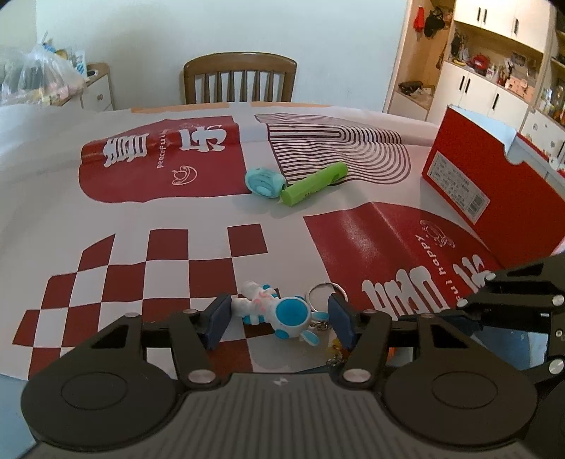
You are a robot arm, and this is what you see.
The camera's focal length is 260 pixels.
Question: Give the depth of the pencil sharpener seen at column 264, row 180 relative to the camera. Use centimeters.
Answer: About 23.9 cm.

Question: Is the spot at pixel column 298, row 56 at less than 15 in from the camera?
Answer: No.

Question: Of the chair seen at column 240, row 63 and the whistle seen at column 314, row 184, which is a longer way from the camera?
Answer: The farther one is the chair.

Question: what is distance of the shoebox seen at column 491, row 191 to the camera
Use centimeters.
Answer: It's about 22.4 cm away.

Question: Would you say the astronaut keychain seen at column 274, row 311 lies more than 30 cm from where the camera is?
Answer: No.

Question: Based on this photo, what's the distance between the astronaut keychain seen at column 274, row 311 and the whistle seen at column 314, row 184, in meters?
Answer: Roughly 0.146 m in a straight line.

